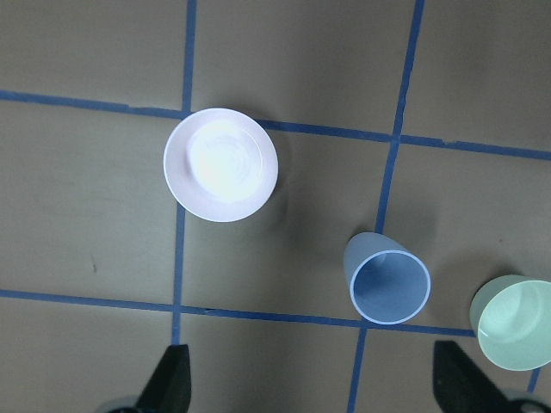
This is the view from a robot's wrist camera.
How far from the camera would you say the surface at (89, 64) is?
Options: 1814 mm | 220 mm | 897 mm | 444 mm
444 mm

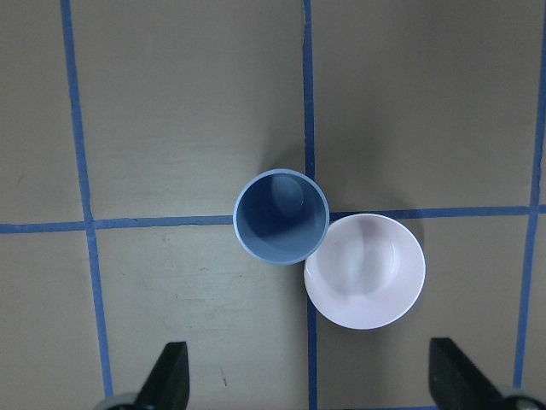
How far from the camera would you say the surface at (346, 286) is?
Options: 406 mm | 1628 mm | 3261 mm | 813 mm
406 mm

